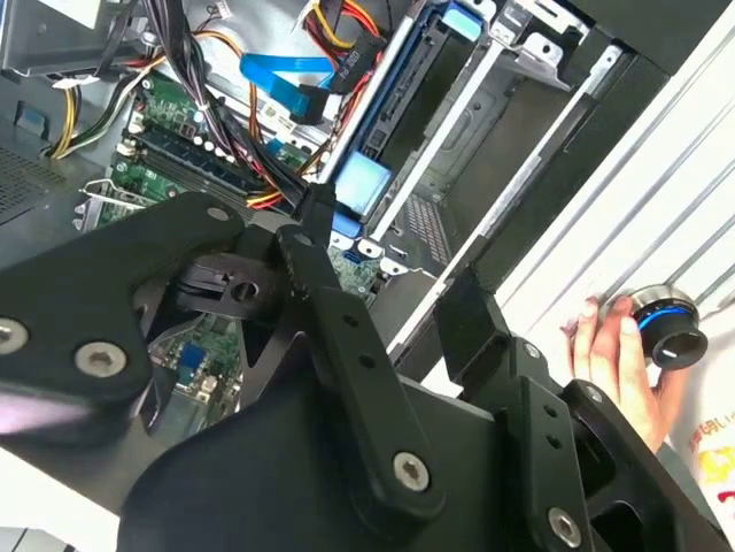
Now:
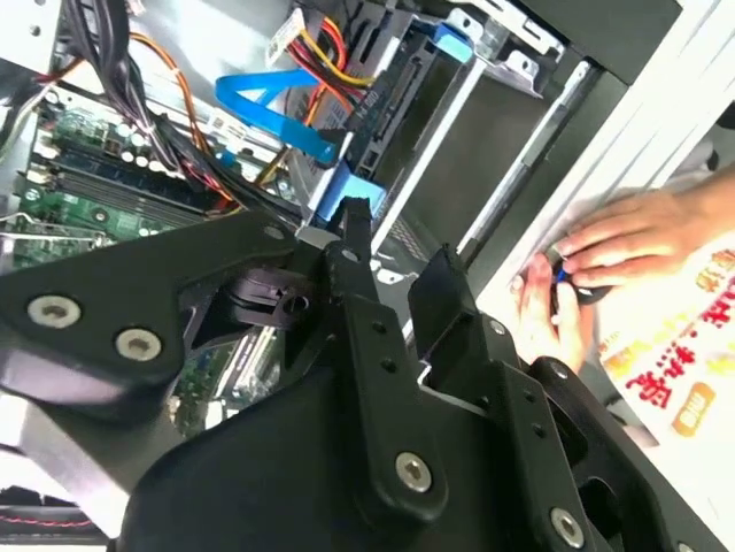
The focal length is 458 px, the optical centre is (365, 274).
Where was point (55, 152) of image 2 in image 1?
[140, 129]
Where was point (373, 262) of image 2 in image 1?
[376, 248]
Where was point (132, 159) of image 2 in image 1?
[201, 143]
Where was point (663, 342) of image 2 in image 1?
out of view
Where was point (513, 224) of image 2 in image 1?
[527, 224]
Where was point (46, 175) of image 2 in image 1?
[131, 149]
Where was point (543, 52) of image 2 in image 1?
[561, 31]
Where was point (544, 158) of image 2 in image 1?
[563, 150]
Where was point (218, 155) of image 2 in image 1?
[266, 141]
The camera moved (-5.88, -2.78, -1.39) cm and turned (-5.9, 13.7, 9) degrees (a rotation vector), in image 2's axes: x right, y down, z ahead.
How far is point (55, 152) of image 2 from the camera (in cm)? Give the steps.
Match in image 1: (140, 129)
Lens distortion: small
Without the rotation = (140, 129) rotated by (5.9, -13.7, -9) degrees = (-61, 99)
Parallax in x = -61 - 55 = -116 px
Pixels from centre = -61 - 365 = -426 px
Depth = (focal length * move right - pixels from centre * move ahead) / parallax = (458 * (-5.88) - (-426) * (-1.39)) / (-116) = (-2693.04 - 592.14) / (-116) = -3285.18 / (-116) = 28.3 cm
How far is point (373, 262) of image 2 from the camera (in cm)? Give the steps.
Match in image 1: (376, 248)
Lens distortion: small
Without the rotation = (376, 248) rotated by (5.9, -13.7, -9) degrees = (257, 206)
Parallax in x = 257 - 373 = -116 px
Pixels from centre = 257 - 365 = -108 px
Depth = (focal length * move right - pixels from centre * move ahead) / parallax = (458 * (-5.88) - (-108) * (-1.39)) / (-116) = (-2693.04 - 150.12) / (-116) = -2843.16 / (-116) = 24.5 cm
